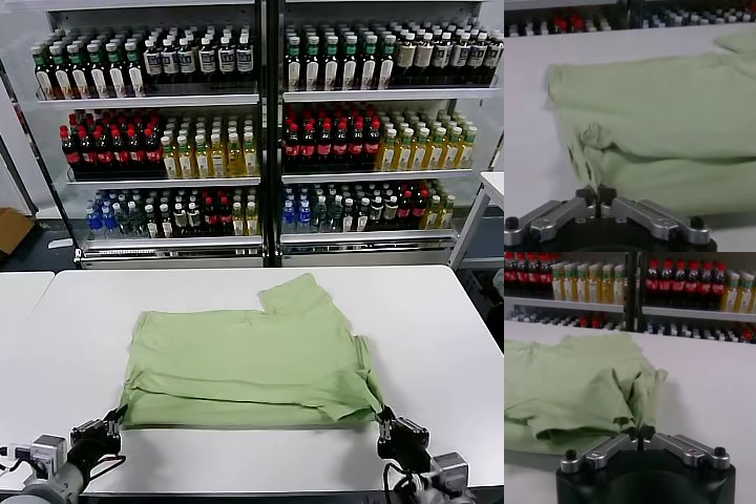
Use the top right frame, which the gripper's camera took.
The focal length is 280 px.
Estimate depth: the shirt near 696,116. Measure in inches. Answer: That's 15.0 in.
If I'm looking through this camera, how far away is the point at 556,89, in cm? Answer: I'd say 39.6 cm.
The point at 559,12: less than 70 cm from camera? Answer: No
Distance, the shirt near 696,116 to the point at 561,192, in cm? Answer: Around 20.4 cm, point to point.
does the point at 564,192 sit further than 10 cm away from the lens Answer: Yes
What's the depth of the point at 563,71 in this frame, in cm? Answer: Roughly 43.8 cm.
